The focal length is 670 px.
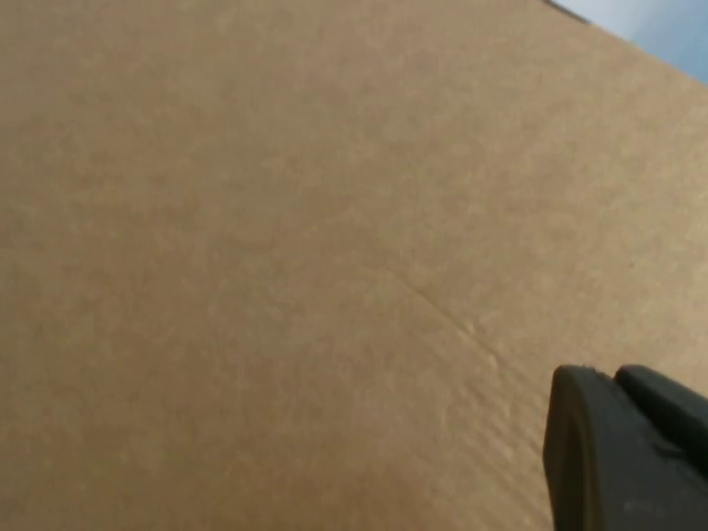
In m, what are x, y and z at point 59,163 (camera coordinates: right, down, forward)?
(-0.095, -0.035, 0.216)

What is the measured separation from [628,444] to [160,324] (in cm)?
12.6

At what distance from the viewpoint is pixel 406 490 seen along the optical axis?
15.3 centimetres

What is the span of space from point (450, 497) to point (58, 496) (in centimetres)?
8.7

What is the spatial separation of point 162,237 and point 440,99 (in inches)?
4.57

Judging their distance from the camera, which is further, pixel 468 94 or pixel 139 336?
pixel 468 94

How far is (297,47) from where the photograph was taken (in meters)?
0.27

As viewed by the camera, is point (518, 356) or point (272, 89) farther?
point (272, 89)

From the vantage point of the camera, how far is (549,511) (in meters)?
0.15

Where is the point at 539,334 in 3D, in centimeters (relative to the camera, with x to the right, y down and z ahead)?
(5.0, 1.7, 18.4)

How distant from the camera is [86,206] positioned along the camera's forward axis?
0.674 feet

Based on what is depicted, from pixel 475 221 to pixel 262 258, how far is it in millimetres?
67

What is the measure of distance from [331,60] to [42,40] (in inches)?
4.31

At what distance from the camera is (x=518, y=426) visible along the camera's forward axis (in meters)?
0.17

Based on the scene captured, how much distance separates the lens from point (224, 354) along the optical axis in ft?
0.57

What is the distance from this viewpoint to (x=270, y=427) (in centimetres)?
16.1

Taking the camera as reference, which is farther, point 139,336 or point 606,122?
point 606,122

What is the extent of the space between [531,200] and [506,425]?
3.30 inches

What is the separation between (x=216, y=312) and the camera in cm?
18.2

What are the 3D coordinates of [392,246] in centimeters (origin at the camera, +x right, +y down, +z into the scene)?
(1.1, -0.8, 20.1)

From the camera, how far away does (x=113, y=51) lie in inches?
10.08
